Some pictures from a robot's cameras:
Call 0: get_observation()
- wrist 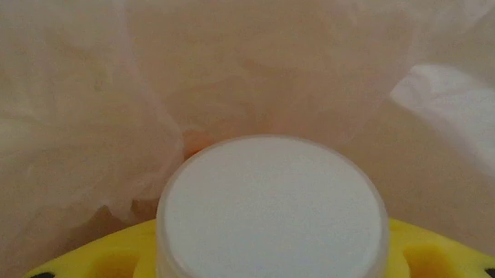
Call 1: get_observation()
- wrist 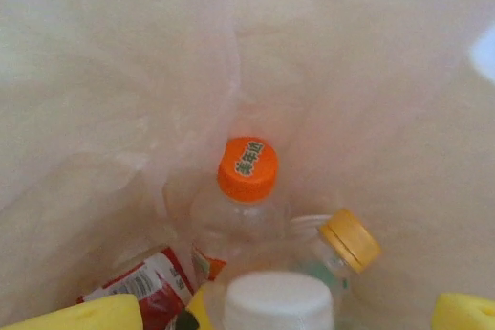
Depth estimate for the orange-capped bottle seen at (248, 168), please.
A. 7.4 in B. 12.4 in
A
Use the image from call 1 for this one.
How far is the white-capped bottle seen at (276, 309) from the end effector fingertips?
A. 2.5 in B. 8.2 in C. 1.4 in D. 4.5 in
C
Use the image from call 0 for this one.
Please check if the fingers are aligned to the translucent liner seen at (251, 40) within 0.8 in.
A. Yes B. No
B
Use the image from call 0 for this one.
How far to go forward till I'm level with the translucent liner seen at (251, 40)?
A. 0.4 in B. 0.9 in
B
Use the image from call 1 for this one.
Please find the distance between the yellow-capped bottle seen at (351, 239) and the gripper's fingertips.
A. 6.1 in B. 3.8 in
B
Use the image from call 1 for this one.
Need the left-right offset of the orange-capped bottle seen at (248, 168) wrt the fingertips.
Left 0.7 in.
